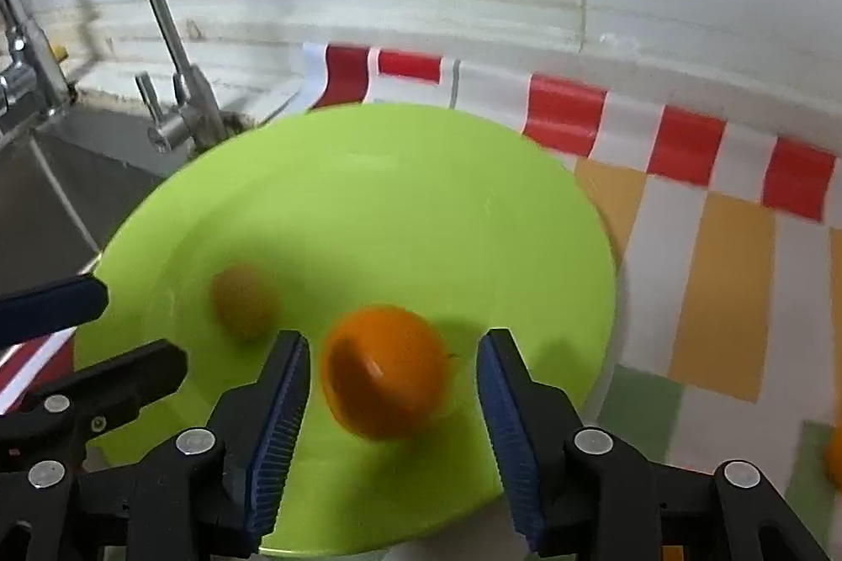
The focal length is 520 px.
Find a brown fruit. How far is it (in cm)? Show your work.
Pixel: (245, 301)
Edge pixels: (244, 262), (244, 343)
Apparent size = 343 - 262 = 81 px
True size ≈ 3.2 cm
Depth = focal length × true size / apparent size = 520 × 3.2 / 81 = 20.5 cm
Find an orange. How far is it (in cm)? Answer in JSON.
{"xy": [386, 383], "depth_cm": 13.6}
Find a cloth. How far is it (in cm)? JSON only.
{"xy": [765, 266], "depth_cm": 18.3}
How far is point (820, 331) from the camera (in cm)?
15.3
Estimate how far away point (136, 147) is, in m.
0.37
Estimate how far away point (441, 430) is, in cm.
15.0
